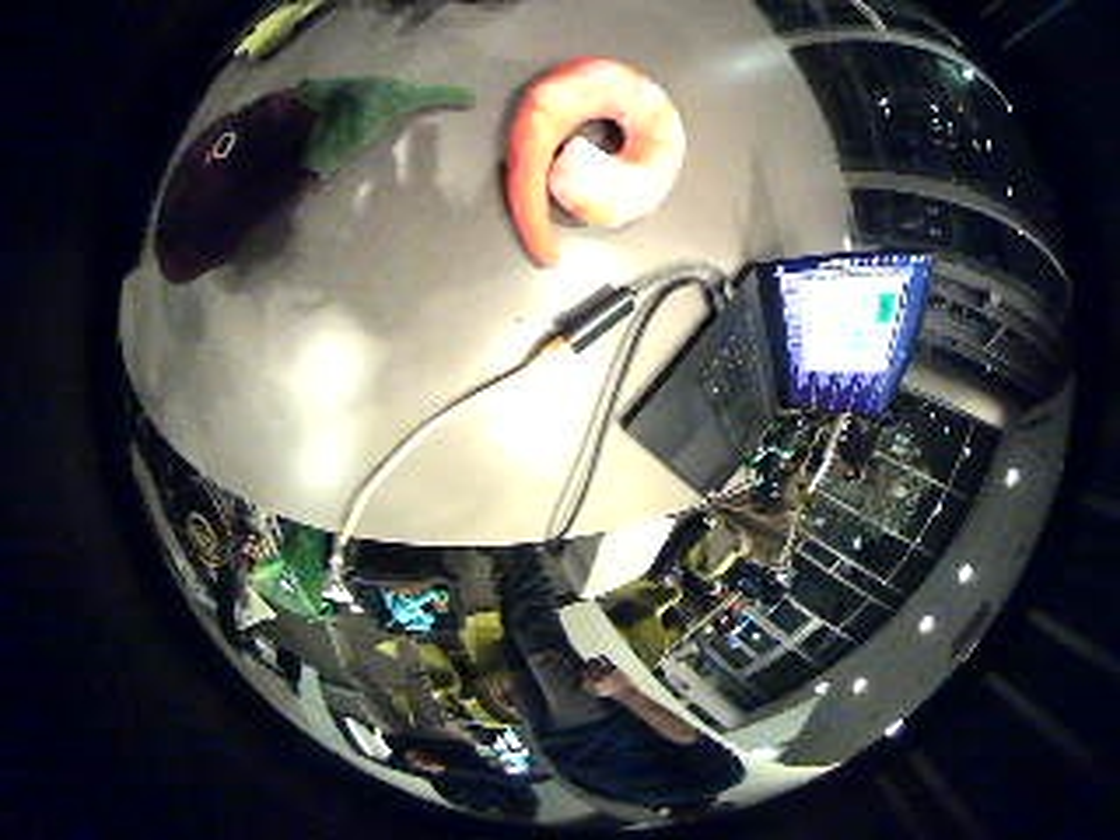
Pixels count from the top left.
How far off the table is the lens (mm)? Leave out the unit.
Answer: 177
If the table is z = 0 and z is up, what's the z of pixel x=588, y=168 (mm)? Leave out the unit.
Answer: 32
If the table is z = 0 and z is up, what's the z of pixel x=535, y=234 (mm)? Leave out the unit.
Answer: 20
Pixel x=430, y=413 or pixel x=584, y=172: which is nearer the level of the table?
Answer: pixel x=430, y=413
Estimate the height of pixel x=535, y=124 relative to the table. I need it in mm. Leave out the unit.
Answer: 29
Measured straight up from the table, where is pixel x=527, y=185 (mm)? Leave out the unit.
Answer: 25
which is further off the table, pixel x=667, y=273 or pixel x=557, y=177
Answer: pixel x=557, y=177
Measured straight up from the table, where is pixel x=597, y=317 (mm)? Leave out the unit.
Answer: 17
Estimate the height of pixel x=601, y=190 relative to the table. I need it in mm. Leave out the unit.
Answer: 36
